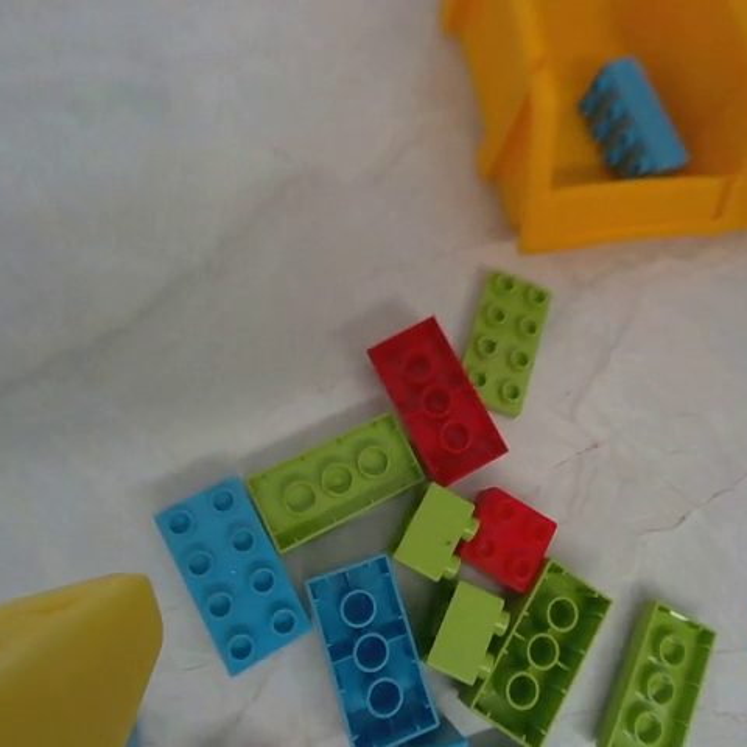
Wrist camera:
Is the separation between the blue brick and the tool tip below 20 centimetres?
=> nope
